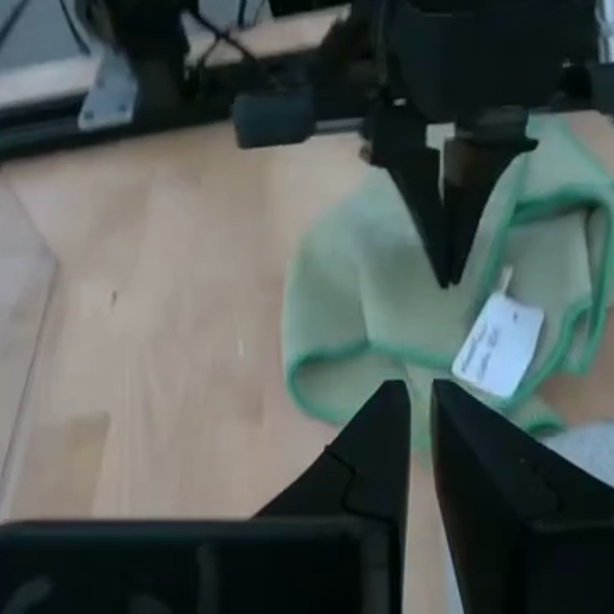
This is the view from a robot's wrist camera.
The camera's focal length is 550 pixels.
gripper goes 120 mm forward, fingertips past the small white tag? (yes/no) no
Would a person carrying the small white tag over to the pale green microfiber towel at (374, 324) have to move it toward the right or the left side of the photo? left
